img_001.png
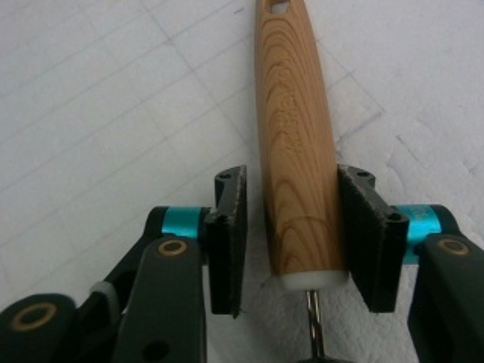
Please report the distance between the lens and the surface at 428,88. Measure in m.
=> Roughly 0.118 metres
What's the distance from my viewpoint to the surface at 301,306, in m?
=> Roughly 0.102 metres
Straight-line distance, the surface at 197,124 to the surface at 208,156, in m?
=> Roughly 0.014 metres
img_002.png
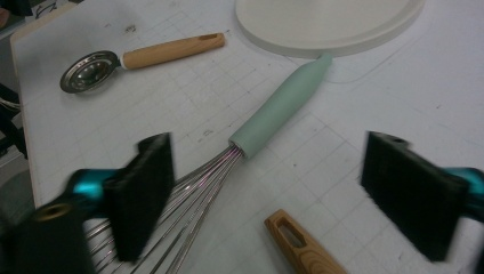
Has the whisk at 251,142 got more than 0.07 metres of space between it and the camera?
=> Yep
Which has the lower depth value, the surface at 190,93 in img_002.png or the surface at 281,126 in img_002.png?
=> The surface at 281,126 in img_002.png
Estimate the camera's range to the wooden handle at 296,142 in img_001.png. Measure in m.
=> Roughly 0.087 metres
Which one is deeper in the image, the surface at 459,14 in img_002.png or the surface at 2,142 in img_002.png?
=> The surface at 2,142 in img_002.png
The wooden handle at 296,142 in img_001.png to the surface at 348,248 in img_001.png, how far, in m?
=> Roughly 0.030 metres
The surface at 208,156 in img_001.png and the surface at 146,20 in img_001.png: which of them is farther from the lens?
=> The surface at 146,20 in img_001.png
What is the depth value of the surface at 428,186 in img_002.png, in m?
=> Roughly 0.067 metres
